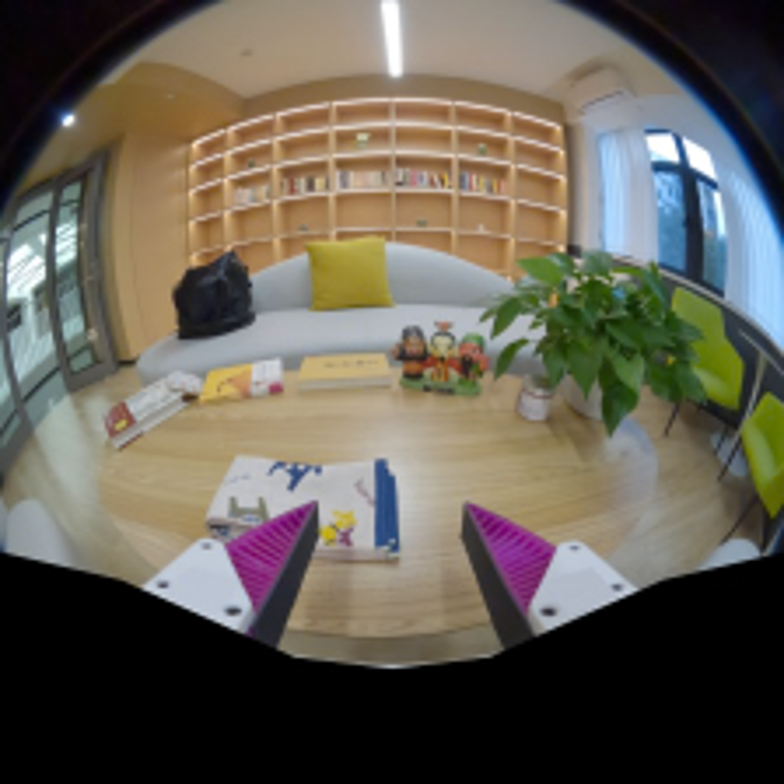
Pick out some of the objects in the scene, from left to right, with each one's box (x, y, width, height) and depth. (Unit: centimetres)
1. light gray sofa: [136, 242, 406, 143], 155.1 cm
2. black bag: [172, 252, 84, 88], 108.3 cm
3. wooden bookshelf: [189, 98, 378, 178], 240.6 cm
4. yellow book: [200, 360, 84, 42], 65.5 cm
5. white and blue book: [206, 455, 193, 105], 35.4 cm
6. yellow book: [298, 354, 94, 38], 68.7 cm
7. yellow pillow: [304, 238, 88, 74], 142.7 cm
8. colorful cartoon figurine: [392, 326, 35, 62], 63.7 cm
9. colorful cartoon figurine: [424, 322, 34, 70], 65.1 cm
10. colorful cartoon figurine: [458, 332, 32, 64], 61.2 cm
11. green potted plant: [483, 252, 221, 182], 36.3 cm
12. small white jar: [518, 374, 35, 46], 53.6 cm

